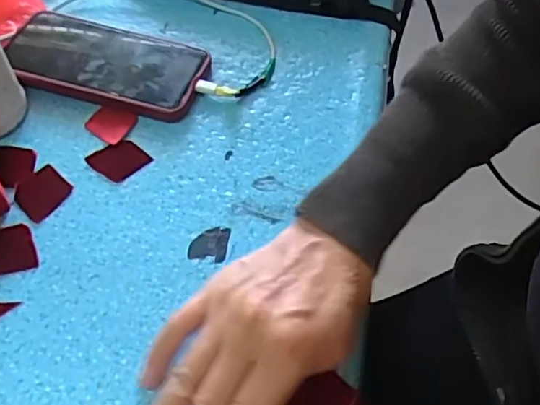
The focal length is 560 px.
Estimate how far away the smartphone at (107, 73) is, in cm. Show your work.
Opposite edges: (5, 44), (195, 92)
True span across the view ≈ 16.3 cm
Apparent span = √((195 − 5)² + (92 − 44)²) = 196 px
Depth = focal length × true span / apparent span = 560 × 16.3 / 196 = 46.6 cm
